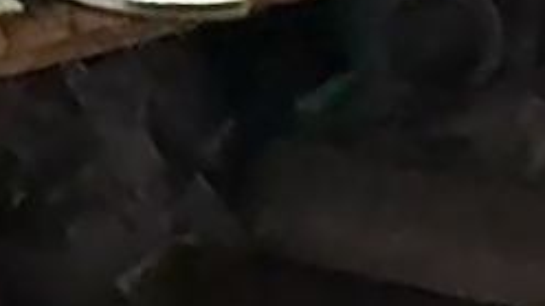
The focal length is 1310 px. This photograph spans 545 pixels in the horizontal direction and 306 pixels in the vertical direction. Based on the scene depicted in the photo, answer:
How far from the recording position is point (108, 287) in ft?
1.52

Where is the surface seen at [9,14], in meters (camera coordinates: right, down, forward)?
(-0.070, -0.037, 0.346)

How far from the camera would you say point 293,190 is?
1.582ft

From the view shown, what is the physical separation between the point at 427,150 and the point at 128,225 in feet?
0.40

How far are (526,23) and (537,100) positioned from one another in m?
0.04

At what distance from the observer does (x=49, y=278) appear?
0.46m

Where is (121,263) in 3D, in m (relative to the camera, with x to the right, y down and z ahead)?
(-0.053, 0.039, 0.464)

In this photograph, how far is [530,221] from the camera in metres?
0.49

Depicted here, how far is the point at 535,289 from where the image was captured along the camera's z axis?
46.5cm

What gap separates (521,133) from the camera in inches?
20.39

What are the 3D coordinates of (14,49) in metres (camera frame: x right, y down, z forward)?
(-0.069, -0.028, 0.350)

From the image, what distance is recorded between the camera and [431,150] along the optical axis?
0.51 metres

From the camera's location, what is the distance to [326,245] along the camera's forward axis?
1.545 ft

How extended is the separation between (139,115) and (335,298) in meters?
0.10

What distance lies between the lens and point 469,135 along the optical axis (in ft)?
1.69

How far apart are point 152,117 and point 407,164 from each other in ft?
0.33
